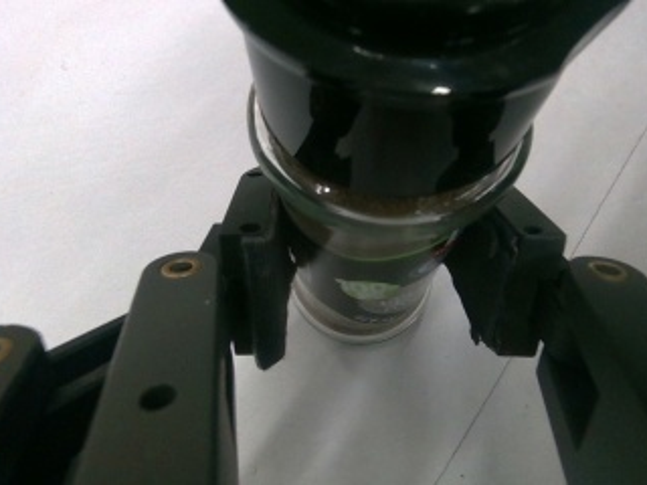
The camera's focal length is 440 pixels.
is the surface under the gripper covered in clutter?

no, it's mostly bare

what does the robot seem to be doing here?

gripping a jar with a black top

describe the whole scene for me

A dark two-fingered gripper is closed around a clear jar with a glossy black top, seen from above. The jar has a dark label with some green on it and stands over a plain whitish surface. A thin dark line runs across the surface on the right.

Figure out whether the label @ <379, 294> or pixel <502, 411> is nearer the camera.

Closer: the label @ <379, 294>

